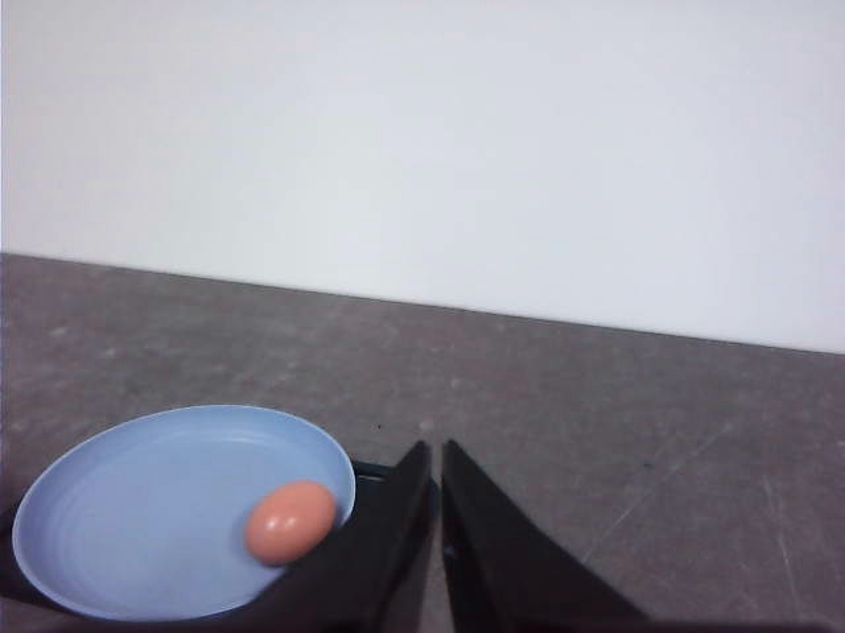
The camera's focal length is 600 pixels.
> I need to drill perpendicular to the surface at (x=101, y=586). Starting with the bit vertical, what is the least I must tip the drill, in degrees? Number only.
13
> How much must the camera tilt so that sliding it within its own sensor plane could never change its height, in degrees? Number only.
66
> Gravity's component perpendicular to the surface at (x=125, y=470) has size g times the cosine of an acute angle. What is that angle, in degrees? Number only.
19
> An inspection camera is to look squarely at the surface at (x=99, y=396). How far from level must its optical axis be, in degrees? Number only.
90
